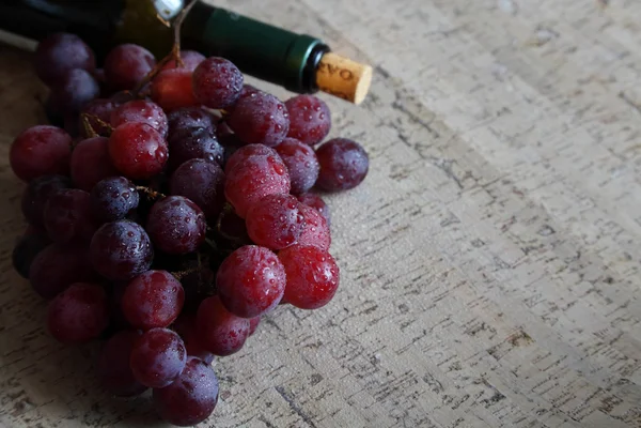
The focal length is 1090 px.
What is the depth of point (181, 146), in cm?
40.4
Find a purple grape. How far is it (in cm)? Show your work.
Location: (121, 250)
Edge pixels: (89, 250), (153, 250)
Apparent span = 153 − 89 = 64 px
Actual span ≈ 2.2 cm
Distance = focal length × actual span ÷ apparent span = 1090 × 2.2 ÷ 64 = 37.5 cm
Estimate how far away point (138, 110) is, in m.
0.408
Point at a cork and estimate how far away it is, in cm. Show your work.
Location: (343, 77)
Edge pixels: (318, 65), (369, 89)
Apparent span = √((369 − 318)² + (89 − 65)²) = 56 px
Actual span ≈ 2.3 cm
Distance = focal length × actual span ÷ apparent span = 1090 × 2.3 ÷ 56 = 44.8 cm
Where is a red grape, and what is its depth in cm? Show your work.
Location: (251, 281)
Edge pixels: (237, 316), (264, 248)
Apparent span = √((264 − 237)² + (316 − 248)²) = 73 px
Actual span ≈ 2.4 cm
Distance = focal length × actual span ÷ apparent span = 1090 × 2.4 ÷ 73 = 35.8 cm
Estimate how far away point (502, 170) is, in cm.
48.3
